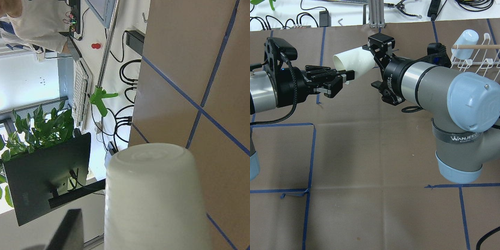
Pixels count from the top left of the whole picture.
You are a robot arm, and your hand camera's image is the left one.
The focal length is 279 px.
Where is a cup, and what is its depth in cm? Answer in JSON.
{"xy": [153, 204], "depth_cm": 15.2}
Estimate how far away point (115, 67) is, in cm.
104.1
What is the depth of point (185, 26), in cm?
57.5
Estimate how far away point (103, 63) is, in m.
0.95
